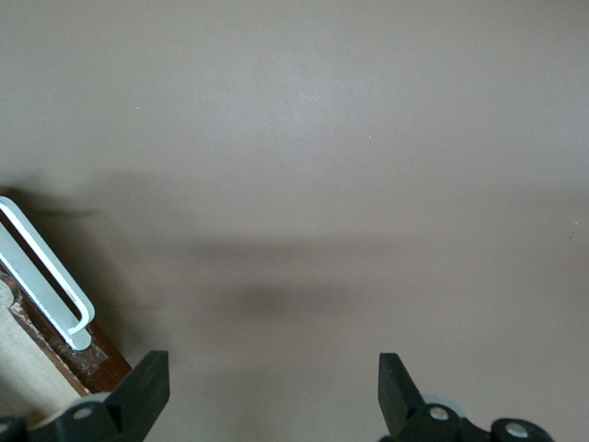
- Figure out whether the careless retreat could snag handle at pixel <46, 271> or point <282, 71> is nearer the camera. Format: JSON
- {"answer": "careless retreat could snag handle at pixel <46, 271>"}
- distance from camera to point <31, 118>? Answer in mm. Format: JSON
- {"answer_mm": 510}
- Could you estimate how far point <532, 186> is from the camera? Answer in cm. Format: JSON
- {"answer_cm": 54.7}
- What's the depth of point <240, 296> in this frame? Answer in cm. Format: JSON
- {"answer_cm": 58.2}
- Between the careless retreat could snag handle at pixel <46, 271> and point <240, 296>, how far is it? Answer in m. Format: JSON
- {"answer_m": 0.269}
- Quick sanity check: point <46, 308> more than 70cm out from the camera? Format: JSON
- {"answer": false}
